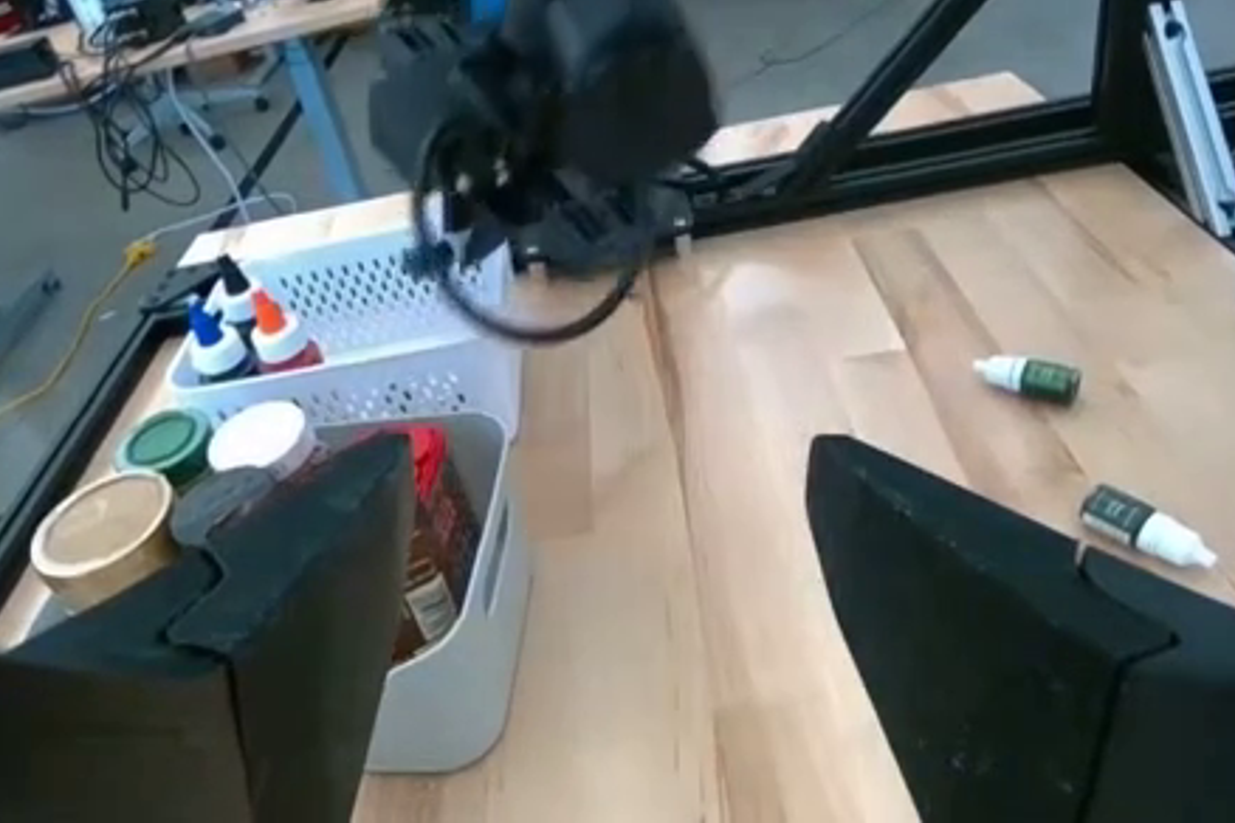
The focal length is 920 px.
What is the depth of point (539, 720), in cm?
38.1
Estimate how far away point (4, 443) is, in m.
2.285
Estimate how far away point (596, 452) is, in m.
0.507
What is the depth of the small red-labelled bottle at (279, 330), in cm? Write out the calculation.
Physical size ≈ 4.4 cm
Edge pixels: (266, 294), (294, 368)
Size in the image = √((294 - 266)² + (368 - 294)²) = 79 px
Depth = focal length · physical size / size in the image = 920 · 4.4 / 79 = 51.2 cm
